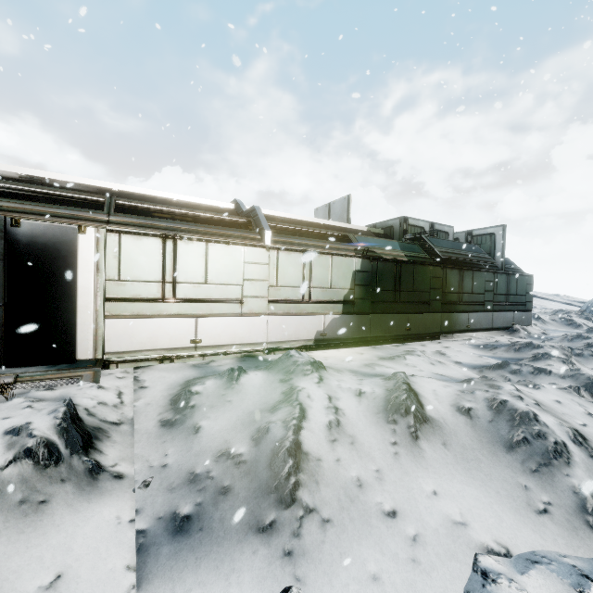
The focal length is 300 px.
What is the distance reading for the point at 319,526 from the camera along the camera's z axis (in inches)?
115

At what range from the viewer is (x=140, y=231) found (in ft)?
20.7

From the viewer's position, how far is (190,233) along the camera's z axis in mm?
7160

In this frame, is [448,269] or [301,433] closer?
[301,433]

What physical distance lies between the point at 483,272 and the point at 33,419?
572 inches

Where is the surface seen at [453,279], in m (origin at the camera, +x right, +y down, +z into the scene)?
(6.17, -0.67, 11.64)

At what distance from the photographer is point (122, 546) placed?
2.77 meters

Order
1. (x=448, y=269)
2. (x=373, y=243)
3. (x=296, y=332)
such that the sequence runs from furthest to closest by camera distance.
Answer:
(x=448, y=269), (x=373, y=243), (x=296, y=332)

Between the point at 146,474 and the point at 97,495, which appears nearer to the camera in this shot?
the point at 97,495

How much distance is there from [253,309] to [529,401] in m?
5.86

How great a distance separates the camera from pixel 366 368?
6895 millimetres

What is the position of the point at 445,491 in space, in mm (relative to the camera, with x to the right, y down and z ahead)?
(1780, 2334, 3549)

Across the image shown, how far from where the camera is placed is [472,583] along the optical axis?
2633 millimetres

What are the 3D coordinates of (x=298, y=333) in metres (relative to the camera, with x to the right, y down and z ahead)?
(0.06, 1.02, 8.29)

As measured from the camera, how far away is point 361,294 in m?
9.37

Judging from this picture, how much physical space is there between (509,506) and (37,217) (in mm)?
8821

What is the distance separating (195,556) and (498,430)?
439 centimetres

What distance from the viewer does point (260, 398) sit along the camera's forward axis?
188 inches

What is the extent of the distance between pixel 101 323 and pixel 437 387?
22.4 feet

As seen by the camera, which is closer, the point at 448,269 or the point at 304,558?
the point at 304,558

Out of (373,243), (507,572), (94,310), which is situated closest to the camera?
(507,572)

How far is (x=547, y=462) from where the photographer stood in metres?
3.98

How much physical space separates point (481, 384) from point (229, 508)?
16.6 ft
